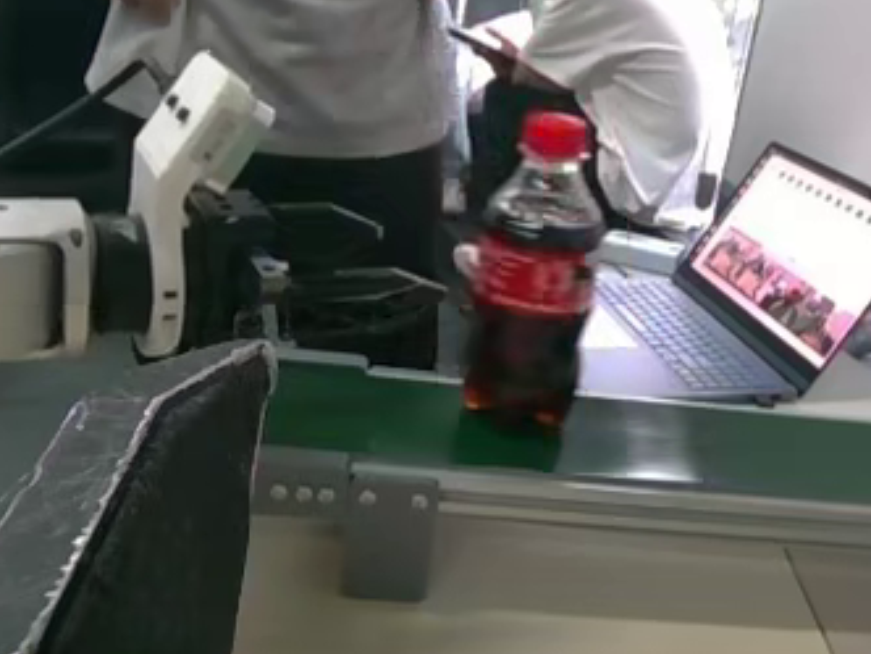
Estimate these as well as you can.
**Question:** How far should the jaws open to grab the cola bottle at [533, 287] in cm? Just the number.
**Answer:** 5.6

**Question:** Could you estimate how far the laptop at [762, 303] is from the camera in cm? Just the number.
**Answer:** 125.2

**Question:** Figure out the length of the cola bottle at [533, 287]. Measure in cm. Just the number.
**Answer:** 16.2

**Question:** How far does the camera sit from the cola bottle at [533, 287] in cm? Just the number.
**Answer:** 50.6

